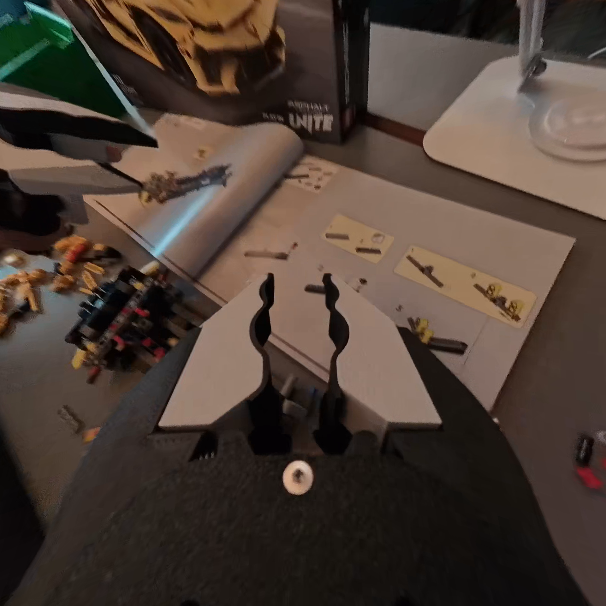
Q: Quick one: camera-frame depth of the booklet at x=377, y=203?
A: Maybe 24.4 centimeters.
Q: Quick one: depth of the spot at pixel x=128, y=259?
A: Maybe 29.0 centimeters.
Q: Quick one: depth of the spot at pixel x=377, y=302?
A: Maybe 20.6 centimeters.
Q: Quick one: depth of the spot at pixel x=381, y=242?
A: Maybe 22.7 centimeters.
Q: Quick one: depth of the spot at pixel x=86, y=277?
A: Maybe 28.5 centimeters.
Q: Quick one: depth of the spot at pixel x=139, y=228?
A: Maybe 29.7 centimeters.
